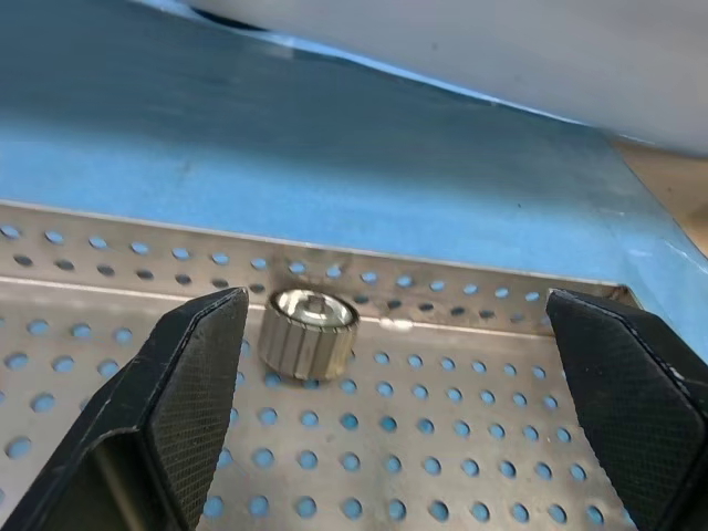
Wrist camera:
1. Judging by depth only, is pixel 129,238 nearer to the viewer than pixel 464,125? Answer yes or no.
yes
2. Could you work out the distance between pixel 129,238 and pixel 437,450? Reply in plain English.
Pixel 129,238 and pixel 437,450 are 13.5 cm apart.
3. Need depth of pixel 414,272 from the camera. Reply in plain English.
Looking through the camera, pixel 414,272 is about 17.5 cm away.
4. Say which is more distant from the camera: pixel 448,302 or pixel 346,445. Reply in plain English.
Between pixel 448,302 and pixel 346,445, the object deeper in the scene is pixel 448,302.
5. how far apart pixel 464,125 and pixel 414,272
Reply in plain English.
The estimated distance from pixel 414,272 to pixel 464,125 is 24.2 cm.
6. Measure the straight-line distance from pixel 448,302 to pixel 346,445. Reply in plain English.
The Euclidean distance from pixel 448,302 to pixel 346,445 measures 7.5 cm.
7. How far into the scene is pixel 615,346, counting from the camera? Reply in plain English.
Seen from the camera, pixel 615,346 lies at a depth of 7.6 cm.
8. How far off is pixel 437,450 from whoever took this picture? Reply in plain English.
From the viewpoint of this photo, pixel 437,450 is 15.5 cm away.
